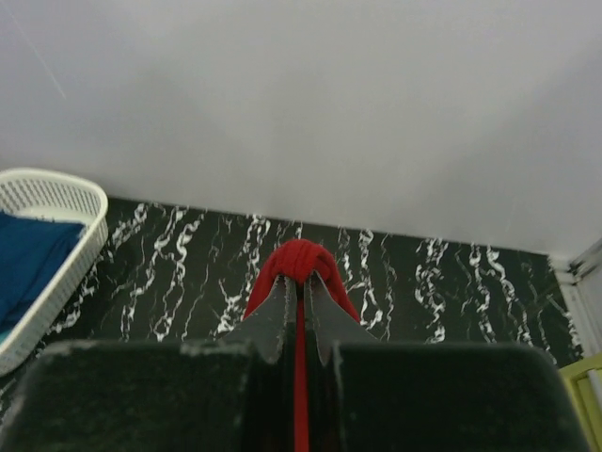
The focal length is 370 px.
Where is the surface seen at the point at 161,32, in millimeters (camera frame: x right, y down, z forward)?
(-184, -252, 467)

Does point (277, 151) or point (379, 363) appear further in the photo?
point (277, 151)

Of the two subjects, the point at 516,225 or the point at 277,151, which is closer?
the point at 277,151

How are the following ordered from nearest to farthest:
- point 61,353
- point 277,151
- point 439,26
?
1. point 61,353
2. point 439,26
3. point 277,151

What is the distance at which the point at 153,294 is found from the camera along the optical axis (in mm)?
627

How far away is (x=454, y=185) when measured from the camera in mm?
627

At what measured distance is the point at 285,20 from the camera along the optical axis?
1.449ft

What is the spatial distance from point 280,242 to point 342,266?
127 millimetres

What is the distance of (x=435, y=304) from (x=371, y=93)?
38.1 centimetres

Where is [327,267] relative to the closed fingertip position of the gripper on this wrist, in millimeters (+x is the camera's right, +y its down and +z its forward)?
(11, -5, -6)

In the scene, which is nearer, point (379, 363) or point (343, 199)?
point (379, 363)

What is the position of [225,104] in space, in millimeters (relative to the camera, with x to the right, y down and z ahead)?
(-118, -186, 544)

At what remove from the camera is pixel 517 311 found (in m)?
0.659

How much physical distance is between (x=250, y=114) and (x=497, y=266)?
0.545m

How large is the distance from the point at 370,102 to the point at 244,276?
0.360 metres

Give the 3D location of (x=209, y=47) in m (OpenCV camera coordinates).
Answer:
(-0.125, -0.238, 0.478)

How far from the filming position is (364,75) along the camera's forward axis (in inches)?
19.20

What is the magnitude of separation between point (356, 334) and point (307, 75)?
0.473 m

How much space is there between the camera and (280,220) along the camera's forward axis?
0.745 meters

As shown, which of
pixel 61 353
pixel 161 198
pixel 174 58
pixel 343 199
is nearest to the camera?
pixel 61 353

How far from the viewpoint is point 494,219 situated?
68.5 cm

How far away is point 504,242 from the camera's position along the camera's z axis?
73.5 cm

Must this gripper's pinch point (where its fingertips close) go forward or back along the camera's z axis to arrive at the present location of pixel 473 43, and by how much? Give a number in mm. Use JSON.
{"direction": "forward", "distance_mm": 292}

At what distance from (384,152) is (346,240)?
206 millimetres

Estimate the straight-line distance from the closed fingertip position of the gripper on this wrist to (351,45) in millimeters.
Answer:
401

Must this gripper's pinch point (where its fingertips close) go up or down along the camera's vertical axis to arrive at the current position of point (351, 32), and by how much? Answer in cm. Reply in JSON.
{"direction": "up", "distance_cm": 25.9}

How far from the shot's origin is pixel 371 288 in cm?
66.5
